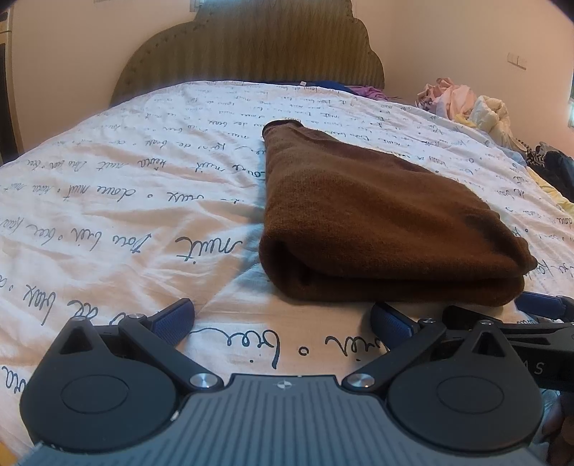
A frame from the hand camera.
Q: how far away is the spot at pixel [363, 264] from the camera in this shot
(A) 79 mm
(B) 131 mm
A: B
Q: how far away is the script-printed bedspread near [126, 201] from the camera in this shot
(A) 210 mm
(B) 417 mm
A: A
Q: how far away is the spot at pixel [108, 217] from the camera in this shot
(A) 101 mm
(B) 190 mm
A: B
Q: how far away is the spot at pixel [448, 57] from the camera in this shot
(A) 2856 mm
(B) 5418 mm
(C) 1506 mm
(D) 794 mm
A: C
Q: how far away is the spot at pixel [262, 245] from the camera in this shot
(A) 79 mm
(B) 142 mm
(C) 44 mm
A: B
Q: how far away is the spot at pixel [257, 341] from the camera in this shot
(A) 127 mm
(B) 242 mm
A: A
